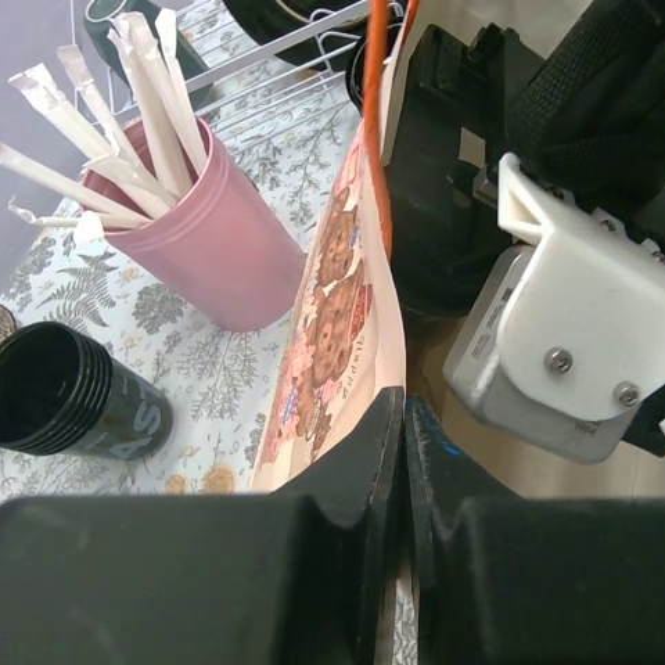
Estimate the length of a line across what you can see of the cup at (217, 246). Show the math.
True size ≈ 9.8 cm
Endpoints: (180, 294), (259, 194)
Size in the image = sqrt((259 - 180)^2 + (294 - 194)^2) = 127 px
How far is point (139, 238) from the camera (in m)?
0.355
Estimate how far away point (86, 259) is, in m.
0.569
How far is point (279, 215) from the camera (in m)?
0.530
